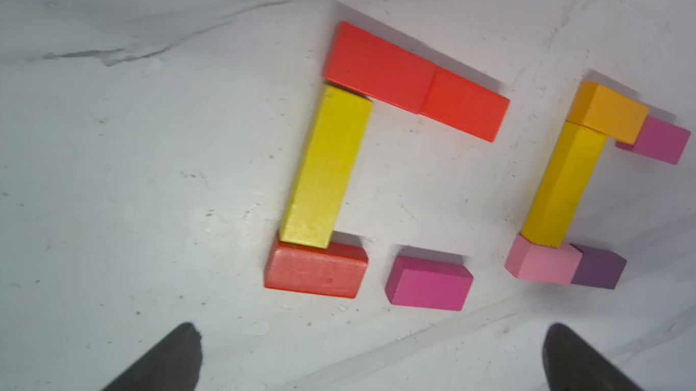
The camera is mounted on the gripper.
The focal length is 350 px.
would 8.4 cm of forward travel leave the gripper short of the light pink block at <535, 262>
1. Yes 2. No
1

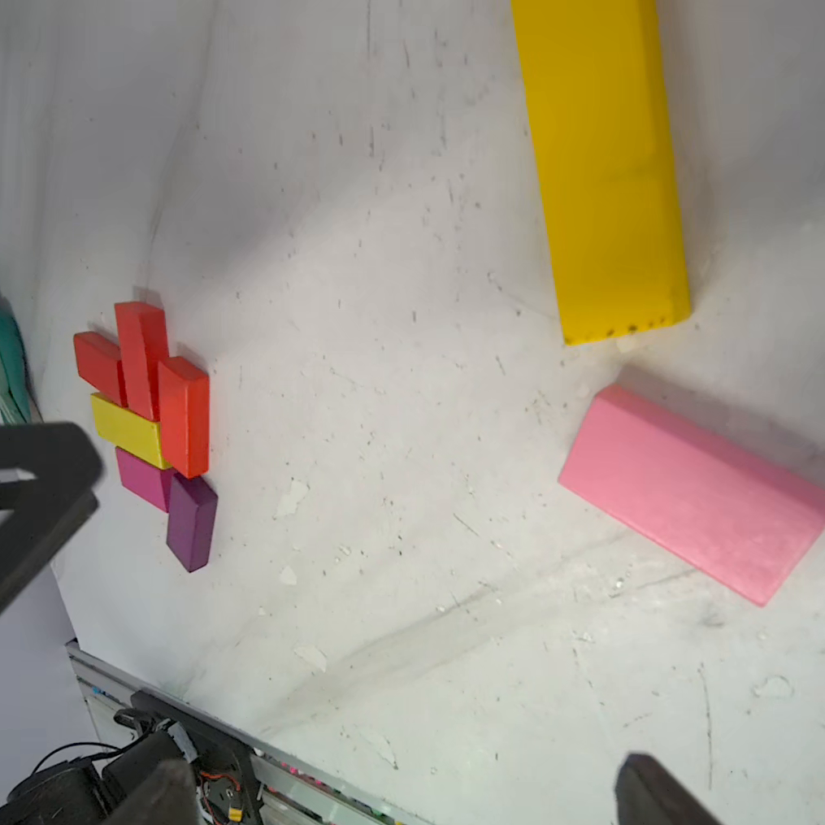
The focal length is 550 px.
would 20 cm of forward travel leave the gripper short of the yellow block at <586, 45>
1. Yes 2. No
2

